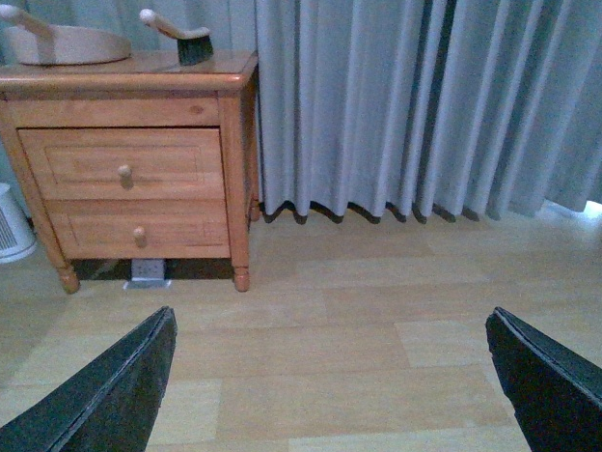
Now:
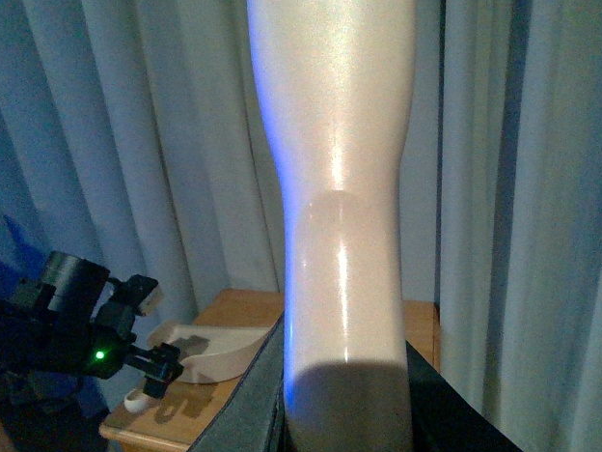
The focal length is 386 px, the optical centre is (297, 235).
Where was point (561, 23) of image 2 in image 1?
out of view
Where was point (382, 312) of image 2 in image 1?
moved
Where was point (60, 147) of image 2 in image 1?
out of view
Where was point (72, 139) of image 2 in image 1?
out of view
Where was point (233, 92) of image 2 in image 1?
out of view
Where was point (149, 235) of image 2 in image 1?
out of view
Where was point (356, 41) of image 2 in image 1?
out of view
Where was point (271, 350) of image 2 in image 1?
on the gripper
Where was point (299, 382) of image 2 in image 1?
moved
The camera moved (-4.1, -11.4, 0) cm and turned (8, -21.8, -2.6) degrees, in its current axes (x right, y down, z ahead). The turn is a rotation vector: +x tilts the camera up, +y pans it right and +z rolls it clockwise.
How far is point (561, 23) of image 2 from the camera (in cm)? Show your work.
Same point in image 1: out of view, so can't triangulate
Estimated depth ≈ 50.9 cm
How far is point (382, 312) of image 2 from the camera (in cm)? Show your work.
Same point in image 1: it moved, so can't triangulate
Estimated depth ≈ 7.3 cm
